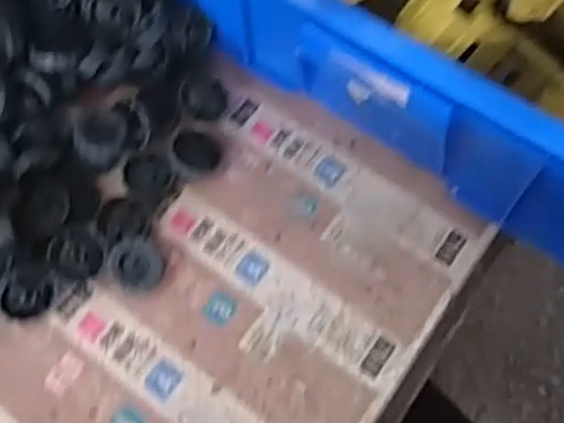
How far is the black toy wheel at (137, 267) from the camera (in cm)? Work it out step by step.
Edge pixels: (106, 262), (168, 262)
Physical size ≈ 4.3 cm
Apparent size = 168 − 106 = 62 px
Focal length ≈ 710 px
Distance from the camera = focal length × physical size / apparent size = 710 × 4.3 / 62 = 49.2 cm
